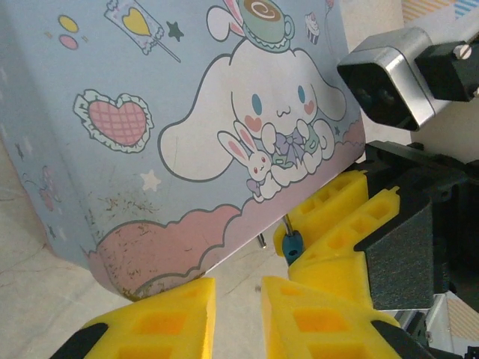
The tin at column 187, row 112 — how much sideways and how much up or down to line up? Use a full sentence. Move 16 mm to the left and 51 mm up to align with the tin at column 187, row 112.
